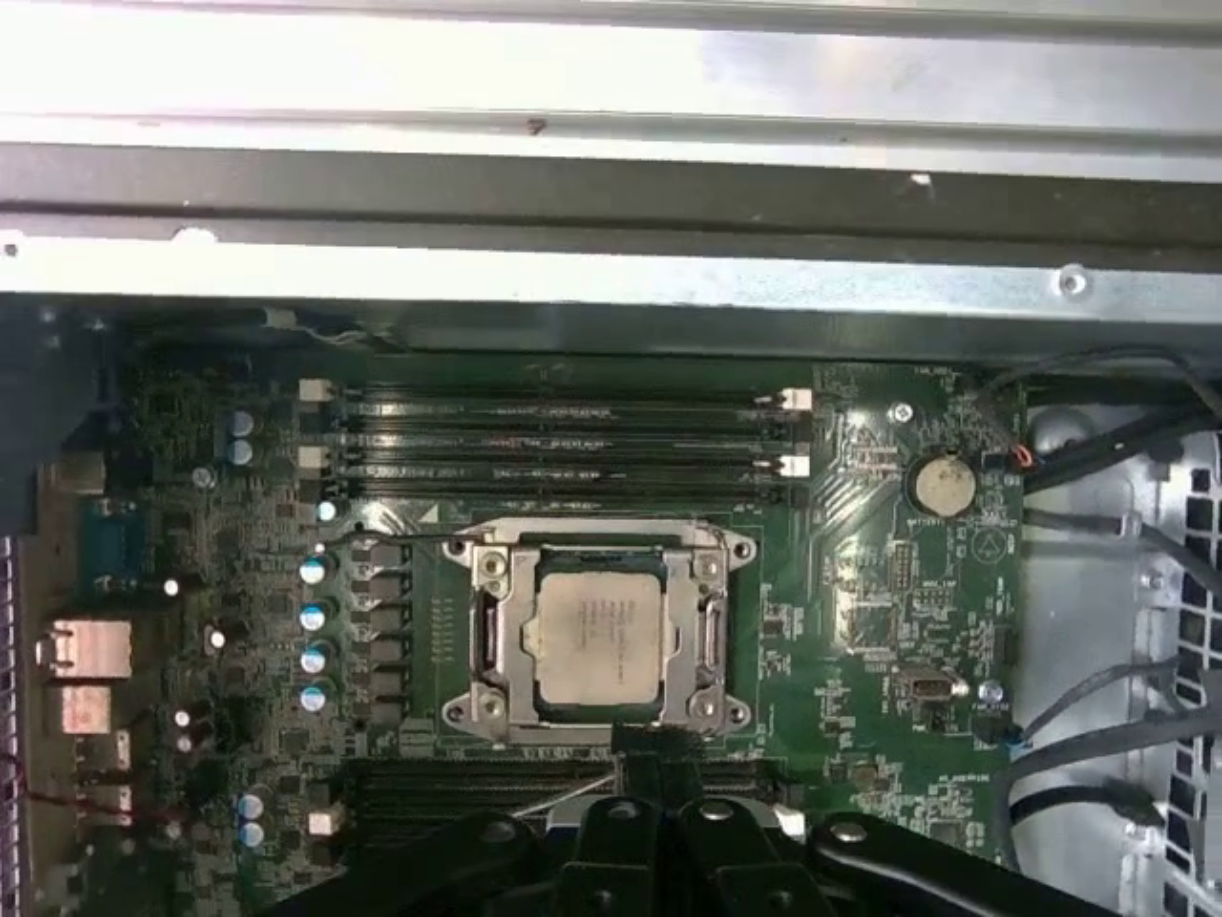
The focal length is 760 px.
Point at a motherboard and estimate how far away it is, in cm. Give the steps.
Pixel: (388, 587)
Opposite edges: (41, 631), (1016, 631)
Size in the image = 1016 - 41 = 975 px
True size: about 30.9 cm
Distance from the camera = focal length * true size / size in the image = 760 * 30.9 / 975 = 24.1 cm
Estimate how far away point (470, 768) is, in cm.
25.4
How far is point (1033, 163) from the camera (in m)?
0.28
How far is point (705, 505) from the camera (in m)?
0.25
